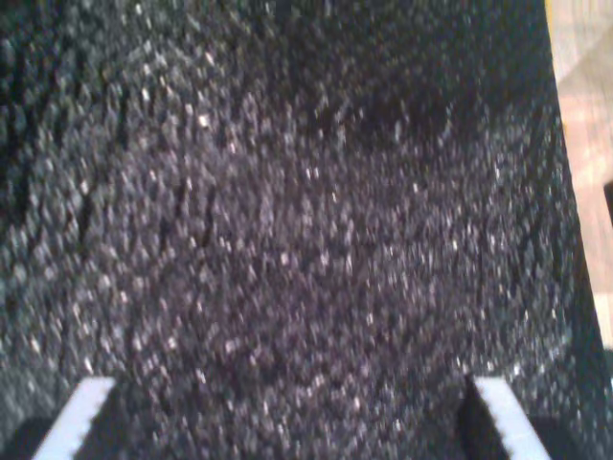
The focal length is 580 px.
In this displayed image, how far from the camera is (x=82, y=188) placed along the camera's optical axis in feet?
0.776

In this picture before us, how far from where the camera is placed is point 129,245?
23.3 centimetres

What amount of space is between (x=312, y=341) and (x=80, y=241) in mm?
100

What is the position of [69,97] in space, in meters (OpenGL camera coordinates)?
(-0.100, 0.058, -0.248)

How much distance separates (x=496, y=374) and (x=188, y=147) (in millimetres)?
166

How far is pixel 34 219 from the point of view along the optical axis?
0.228 m

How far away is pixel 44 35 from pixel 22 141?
0.167 ft

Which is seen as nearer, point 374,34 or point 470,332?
point 470,332

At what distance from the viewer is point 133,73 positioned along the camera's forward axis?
0.850 ft

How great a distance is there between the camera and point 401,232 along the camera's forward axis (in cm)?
26.6

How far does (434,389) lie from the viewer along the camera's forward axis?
247 mm

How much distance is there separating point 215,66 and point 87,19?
59 millimetres

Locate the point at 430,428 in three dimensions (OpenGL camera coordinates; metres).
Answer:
(0.051, -0.080, -0.242)

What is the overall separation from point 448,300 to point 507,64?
143 mm

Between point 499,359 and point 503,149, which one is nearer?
point 499,359

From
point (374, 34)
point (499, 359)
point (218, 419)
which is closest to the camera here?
point (218, 419)

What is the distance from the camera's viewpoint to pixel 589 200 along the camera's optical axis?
15.87 inches

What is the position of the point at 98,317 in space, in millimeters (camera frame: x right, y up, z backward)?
(-80, -32, -223)

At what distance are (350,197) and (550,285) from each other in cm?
10.4

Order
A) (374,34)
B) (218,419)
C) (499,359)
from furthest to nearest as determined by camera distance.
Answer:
1. (374,34)
2. (499,359)
3. (218,419)

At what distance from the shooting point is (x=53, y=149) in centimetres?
23.9

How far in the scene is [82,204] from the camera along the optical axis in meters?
0.234

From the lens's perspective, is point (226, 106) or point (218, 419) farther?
point (226, 106)
